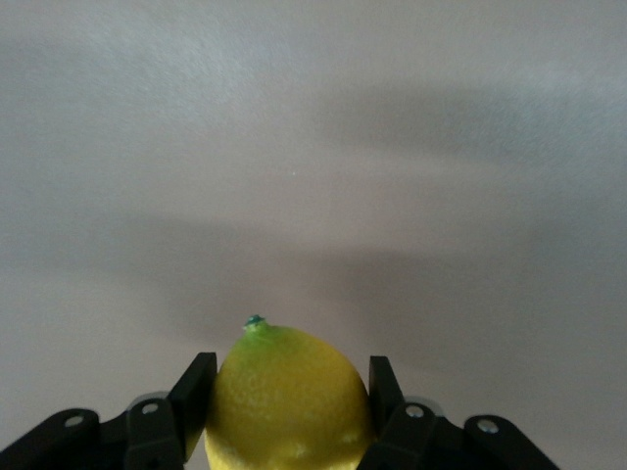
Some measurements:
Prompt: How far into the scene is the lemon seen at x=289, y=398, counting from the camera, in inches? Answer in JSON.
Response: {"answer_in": 4.6}

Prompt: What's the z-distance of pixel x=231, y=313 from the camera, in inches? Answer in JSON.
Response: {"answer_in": 10.2}

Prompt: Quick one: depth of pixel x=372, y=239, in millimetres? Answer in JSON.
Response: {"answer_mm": 237}

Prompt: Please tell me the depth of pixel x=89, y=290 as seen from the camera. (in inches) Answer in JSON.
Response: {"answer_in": 10.3}

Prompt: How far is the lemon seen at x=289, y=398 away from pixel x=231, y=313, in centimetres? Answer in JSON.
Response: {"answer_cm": 15.1}

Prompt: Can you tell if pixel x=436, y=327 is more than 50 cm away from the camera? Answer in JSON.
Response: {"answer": false}

